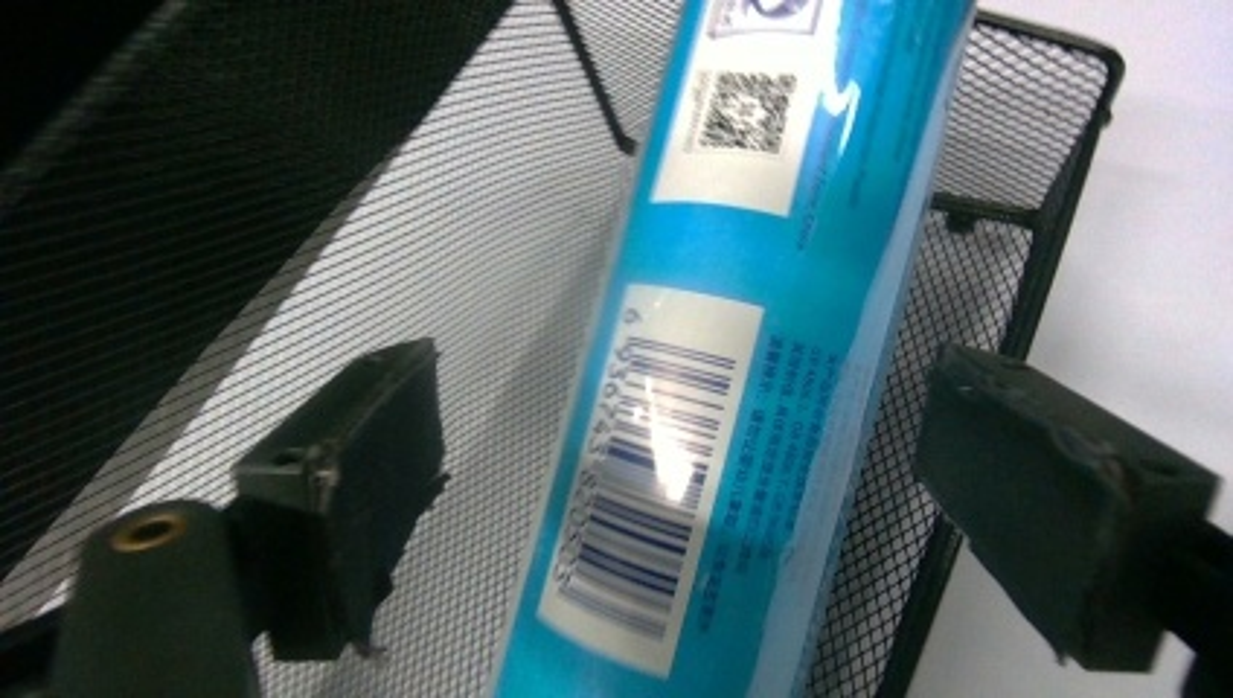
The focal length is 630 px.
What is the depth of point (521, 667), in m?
0.109
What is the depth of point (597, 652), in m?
0.101
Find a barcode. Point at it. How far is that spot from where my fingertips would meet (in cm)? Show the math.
Where the fingertips would meet: at (665, 385), depth: about 11.2 cm
Barcode: at (632, 536), depth: about 10.2 cm
Ahead = object depth - fingertip depth = 10.2 - 11.2 = -1.0 cm
Right of the fingertips: about -0.6 cm
Down from the fingertips: about 2.4 cm
Straight-line distance = sqrt(ahead^2 + right^2 + down^2) = sqrt((-1.0)^2 + (-0.6)^2 + 2.4^2) = 2.7 cm
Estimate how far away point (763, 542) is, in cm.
10.1
